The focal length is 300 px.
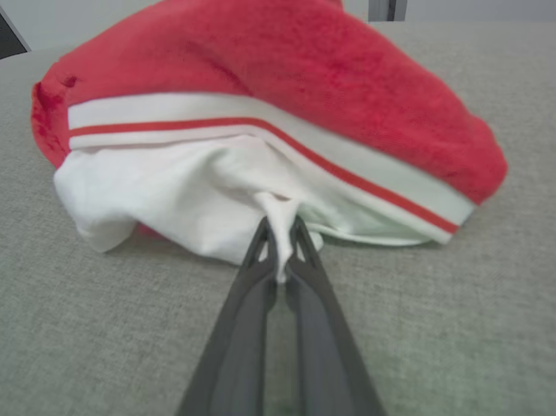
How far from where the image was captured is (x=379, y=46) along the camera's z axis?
0.276 ft

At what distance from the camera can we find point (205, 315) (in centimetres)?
10.0

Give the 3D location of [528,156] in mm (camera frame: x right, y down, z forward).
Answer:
(108, -22, 120)

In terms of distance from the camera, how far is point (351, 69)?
85 mm

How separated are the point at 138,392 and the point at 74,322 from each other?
0.040 metres

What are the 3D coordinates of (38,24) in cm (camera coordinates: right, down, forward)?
(-64.7, -49.7, 77.0)

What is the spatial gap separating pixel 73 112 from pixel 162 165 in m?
0.053

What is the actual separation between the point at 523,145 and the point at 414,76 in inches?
3.14

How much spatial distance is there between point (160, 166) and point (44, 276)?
7.6 cm

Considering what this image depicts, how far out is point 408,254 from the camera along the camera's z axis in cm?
10.1

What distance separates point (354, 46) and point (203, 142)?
0.057 meters

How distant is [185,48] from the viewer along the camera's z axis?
0.096 metres

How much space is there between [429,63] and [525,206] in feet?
0.407

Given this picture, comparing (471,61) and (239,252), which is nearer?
(239,252)

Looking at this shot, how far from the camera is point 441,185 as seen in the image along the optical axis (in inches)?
3.62

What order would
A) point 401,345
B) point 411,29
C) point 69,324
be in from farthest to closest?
point 411,29
point 69,324
point 401,345

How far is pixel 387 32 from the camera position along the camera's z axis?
0.237 metres

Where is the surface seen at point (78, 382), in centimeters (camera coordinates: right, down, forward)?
(-6.4, 5.6, 9.3)

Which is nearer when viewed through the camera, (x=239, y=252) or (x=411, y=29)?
(x=239, y=252)

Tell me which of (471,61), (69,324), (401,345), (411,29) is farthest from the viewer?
(411,29)

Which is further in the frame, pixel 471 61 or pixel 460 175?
pixel 471 61

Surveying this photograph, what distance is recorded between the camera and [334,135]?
9.2 centimetres

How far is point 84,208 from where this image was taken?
0.330 ft
